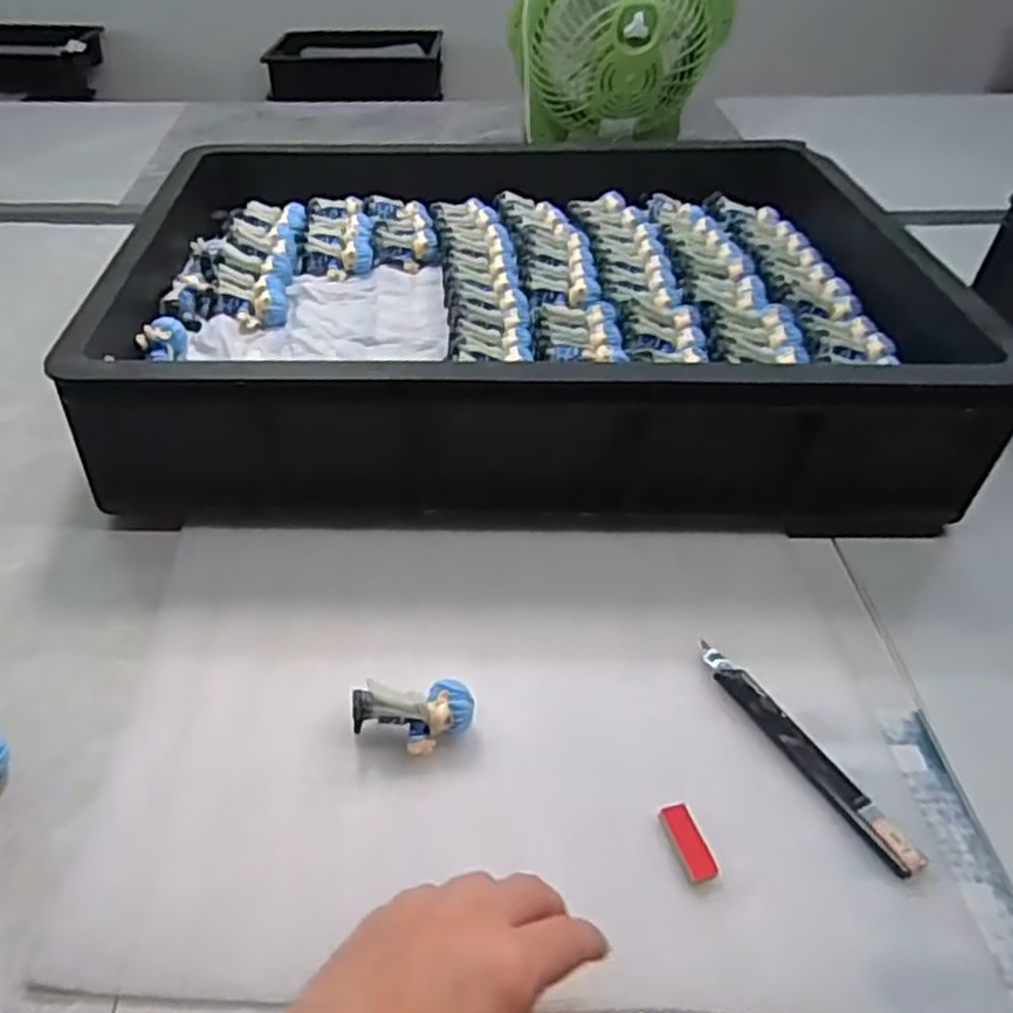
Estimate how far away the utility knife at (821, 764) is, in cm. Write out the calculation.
Opposite edges: (699, 643), (918, 872)
Actual size across the view ≈ 16.3 cm
Size in pixels = √((918 − 699)² + (872 − 643)²) = 317 px
Focal length ≈ 800 px
Depth = focal length × actual size ÷ size in pixels = 800 × 16.3 ÷ 317 = 41.1 cm
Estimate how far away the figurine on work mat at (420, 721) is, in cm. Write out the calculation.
Opposite edges: (351, 717), (474, 715)
Actual size across the view ≈ 6.4 cm
Size in pixels = √((474 − 351)² + (717 − 715)²) = 123 px
Depth = focal length × actual size ÷ size in pixels = 800 × 6.4 ÷ 123 = 41.6 cm
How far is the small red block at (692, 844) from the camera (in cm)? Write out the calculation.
Opposite edges: (669, 804), (708, 883)
Actual size across the view ≈ 4.1 cm
Size in pixels = √((708 − 669)² + (883 − 804)²) = 88 px
Depth = focal length × actual size ÷ size in pixels = 800 × 4.1 ÷ 88 = 37.3 cm
